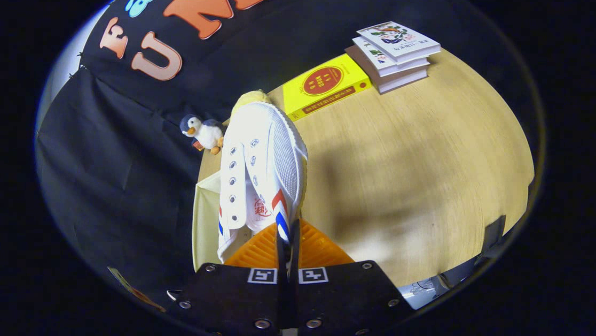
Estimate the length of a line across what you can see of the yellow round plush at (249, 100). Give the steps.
True span: about 11.4 cm
Edge pixels: (234, 105), (267, 95)
Apparent span = sqrt((267 - 234)^2 + (105 - 95)^2) = 34 px
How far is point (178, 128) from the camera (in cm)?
96.3
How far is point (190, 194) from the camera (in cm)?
99.2
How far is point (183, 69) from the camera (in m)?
0.628
